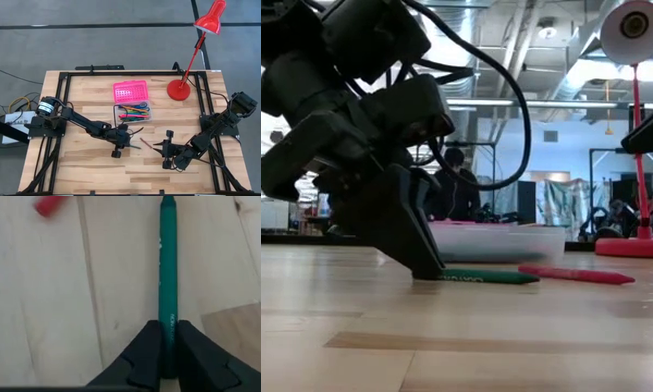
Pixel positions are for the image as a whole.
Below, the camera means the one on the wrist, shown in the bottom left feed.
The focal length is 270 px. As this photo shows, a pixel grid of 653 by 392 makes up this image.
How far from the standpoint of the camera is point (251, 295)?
8.6 centimetres

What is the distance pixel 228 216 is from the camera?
0.298 feet

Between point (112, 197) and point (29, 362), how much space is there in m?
0.06

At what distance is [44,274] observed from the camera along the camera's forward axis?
0.09 m

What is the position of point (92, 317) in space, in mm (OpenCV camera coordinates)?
(-12, 7, 85)

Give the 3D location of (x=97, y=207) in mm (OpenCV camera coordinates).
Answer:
(-11, -29, 92)

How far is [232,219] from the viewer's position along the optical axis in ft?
0.30

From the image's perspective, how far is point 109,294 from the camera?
8.6cm

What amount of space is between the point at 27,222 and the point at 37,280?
20mm

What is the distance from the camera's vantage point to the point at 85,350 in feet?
0.27

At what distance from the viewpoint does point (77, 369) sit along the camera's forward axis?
8.2 cm

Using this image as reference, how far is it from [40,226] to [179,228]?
0.05 metres

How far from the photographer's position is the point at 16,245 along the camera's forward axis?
89mm

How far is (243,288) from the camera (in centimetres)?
8.6

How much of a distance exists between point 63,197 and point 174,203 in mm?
38

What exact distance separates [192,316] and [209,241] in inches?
1.03

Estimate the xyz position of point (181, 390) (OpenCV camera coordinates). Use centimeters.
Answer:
(1.5, 2.7, 7.7)
